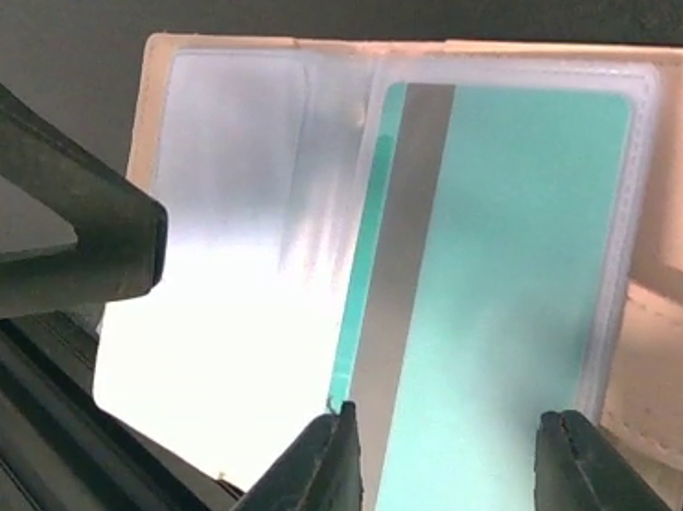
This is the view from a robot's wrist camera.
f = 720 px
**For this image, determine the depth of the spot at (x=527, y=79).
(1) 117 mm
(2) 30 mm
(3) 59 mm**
(1) 117 mm

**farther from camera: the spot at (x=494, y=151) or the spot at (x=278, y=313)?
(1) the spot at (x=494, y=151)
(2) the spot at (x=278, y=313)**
(2) the spot at (x=278, y=313)

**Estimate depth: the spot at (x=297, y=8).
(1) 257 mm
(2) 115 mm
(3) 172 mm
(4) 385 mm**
(3) 172 mm

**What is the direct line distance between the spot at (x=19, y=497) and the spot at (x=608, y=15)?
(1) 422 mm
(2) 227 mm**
(2) 227 mm

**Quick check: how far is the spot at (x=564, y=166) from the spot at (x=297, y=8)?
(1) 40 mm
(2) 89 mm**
(2) 89 mm

